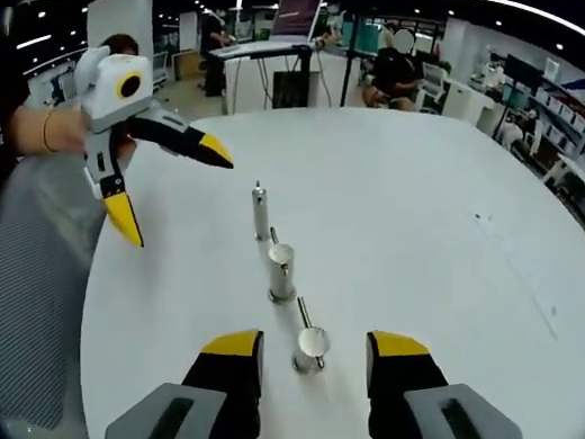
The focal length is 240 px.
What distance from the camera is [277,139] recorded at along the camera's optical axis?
455 millimetres

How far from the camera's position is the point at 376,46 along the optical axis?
52.05 inches

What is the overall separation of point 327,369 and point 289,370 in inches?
1.26

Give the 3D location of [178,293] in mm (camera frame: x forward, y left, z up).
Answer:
(215, 117, -74)

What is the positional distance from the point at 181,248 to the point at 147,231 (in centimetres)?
6.5

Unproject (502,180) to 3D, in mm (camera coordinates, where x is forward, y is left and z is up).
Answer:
(430, -534, 107)

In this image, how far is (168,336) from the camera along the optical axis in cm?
18.1

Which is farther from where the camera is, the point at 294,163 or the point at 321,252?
the point at 294,163

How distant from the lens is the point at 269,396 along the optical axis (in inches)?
5.96

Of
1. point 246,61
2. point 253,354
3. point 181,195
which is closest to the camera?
point 253,354

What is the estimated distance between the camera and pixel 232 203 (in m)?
0.314

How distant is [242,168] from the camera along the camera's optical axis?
0.375 meters

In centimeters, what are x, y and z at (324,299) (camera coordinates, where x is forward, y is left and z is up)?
(21.9, -3.0, -7.7)

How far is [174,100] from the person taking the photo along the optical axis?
9.987 ft

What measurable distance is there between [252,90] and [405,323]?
2.092m

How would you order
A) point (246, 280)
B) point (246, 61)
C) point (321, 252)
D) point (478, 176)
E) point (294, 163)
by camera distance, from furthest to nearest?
point (246, 61) > point (478, 176) > point (294, 163) > point (321, 252) > point (246, 280)

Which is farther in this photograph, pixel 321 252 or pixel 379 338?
pixel 321 252

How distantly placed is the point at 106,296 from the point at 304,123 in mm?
504

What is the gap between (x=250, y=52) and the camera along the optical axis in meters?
0.485

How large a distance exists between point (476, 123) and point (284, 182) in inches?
145.07

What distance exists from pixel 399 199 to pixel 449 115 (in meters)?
3.396

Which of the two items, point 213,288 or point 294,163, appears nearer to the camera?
point 213,288

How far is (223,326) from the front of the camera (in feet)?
0.638
